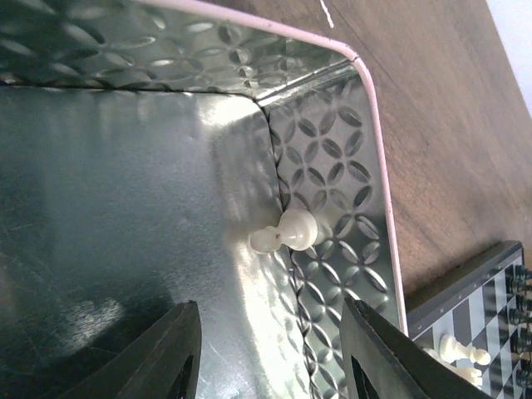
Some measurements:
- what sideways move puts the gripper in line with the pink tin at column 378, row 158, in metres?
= right: 0.031
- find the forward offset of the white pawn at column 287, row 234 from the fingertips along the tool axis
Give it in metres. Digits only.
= 0.027
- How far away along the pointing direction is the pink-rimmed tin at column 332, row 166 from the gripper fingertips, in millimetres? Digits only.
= 32
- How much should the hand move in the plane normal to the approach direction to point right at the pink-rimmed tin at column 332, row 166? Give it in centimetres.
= right: 2.0 / up: 3.7
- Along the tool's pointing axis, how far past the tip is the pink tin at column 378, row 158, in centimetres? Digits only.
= 2.0
